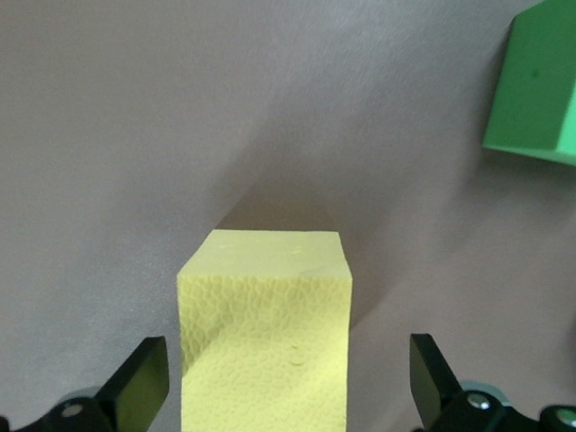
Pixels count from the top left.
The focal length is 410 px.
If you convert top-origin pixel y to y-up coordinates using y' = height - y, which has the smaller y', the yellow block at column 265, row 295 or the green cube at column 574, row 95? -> the yellow block
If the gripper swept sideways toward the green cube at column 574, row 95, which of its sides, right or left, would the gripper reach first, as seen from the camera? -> left
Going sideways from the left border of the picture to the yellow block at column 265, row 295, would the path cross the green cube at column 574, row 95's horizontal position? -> no
